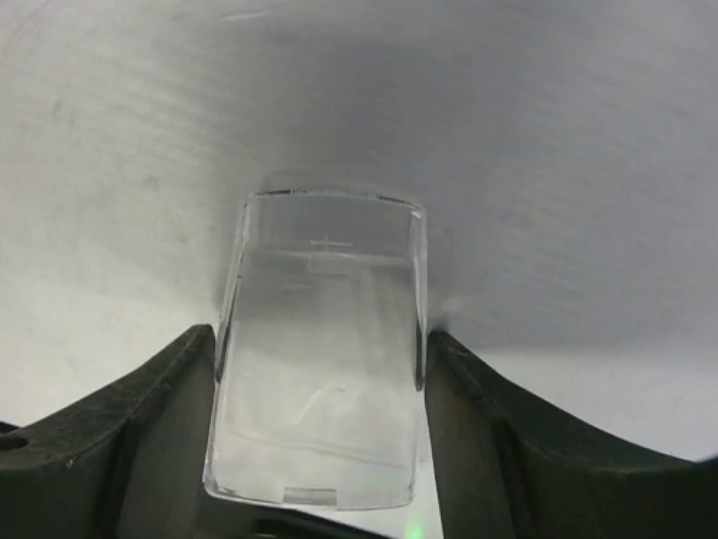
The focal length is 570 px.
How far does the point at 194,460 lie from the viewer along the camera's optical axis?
0.387 feet

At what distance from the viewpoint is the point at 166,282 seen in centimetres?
14.8

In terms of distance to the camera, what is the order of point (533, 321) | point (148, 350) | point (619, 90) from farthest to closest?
point (148, 350)
point (533, 321)
point (619, 90)

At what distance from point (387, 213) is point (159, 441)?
0.199 ft

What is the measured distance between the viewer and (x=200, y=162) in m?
0.113

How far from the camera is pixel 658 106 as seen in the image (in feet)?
0.295

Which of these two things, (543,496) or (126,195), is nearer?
(543,496)

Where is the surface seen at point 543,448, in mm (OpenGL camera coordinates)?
(24, -23, -73)

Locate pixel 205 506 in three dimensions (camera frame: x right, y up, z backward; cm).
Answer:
(-8.2, -12.7, -29.8)

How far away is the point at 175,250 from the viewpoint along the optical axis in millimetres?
137

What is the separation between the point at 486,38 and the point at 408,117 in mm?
19

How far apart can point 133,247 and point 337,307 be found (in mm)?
53

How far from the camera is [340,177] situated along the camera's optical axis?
0.364 ft

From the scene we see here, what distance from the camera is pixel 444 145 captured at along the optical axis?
4.00 inches

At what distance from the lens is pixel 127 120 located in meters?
0.107

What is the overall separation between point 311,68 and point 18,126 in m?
0.065

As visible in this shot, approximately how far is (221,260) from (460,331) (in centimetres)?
6.2

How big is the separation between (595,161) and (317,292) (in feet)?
0.221

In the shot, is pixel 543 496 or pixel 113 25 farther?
pixel 113 25

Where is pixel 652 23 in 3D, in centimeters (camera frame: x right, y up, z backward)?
(4.1, 3.4, -8.1)

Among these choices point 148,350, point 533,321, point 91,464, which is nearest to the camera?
point 91,464

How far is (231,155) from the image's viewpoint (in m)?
0.111

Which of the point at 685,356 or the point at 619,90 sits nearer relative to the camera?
the point at 619,90
